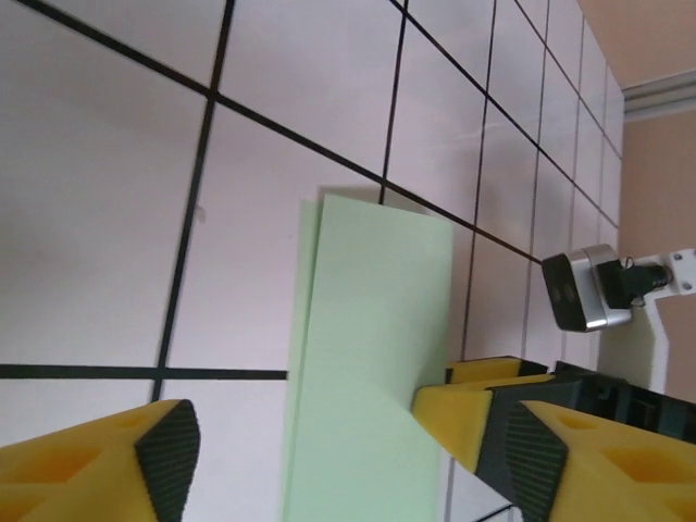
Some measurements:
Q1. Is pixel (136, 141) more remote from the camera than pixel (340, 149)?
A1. No

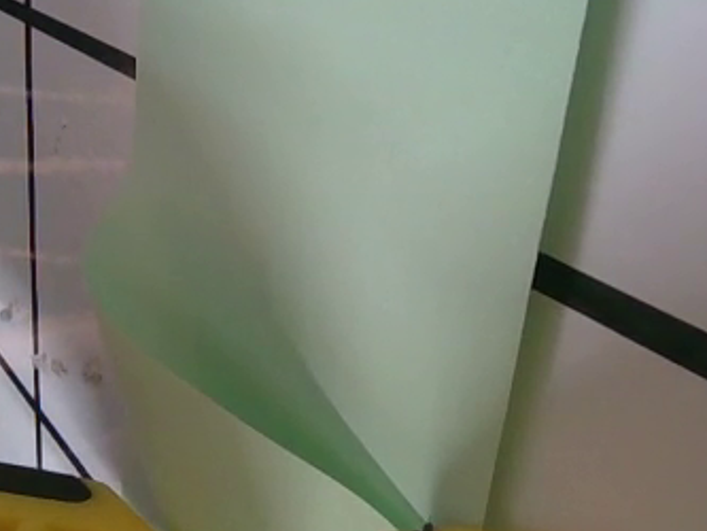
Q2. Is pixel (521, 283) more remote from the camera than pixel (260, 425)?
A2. No

